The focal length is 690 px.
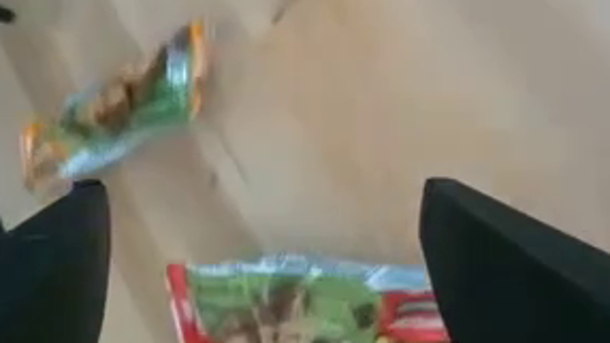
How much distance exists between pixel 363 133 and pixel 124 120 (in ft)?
0.293

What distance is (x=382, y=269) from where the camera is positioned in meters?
0.208

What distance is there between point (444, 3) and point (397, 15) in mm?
15

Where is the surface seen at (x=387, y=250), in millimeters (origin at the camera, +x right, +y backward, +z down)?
(24, -218, 23)

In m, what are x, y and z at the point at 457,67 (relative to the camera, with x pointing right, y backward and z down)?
(0.042, -0.199, -0.030)

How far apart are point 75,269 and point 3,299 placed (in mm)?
18

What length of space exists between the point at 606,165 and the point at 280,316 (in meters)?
0.100

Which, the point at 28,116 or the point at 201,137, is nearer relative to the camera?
the point at 201,137

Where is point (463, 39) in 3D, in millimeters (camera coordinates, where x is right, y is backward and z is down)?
(43, -198, -37)

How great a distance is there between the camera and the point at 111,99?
25.1cm

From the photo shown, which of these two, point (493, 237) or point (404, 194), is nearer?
point (493, 237)

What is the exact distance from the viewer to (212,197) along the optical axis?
0.260 m

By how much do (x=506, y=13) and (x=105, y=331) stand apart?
0.695 ft

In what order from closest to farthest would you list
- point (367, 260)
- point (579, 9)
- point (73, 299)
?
point (73, 299) < point (579, 9) < point (367, 260)

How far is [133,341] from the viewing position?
11.50 inches

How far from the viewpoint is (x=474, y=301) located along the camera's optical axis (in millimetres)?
95

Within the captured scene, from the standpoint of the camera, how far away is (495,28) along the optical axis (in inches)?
7.57

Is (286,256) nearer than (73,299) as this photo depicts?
No

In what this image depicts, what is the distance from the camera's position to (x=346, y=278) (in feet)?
0.682

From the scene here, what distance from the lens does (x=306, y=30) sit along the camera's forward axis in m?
0.229

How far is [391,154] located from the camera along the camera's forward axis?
214 millimetres

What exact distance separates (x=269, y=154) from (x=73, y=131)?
0.087 m

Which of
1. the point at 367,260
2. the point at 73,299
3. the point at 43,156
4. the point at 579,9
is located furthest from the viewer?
the point at 43,156
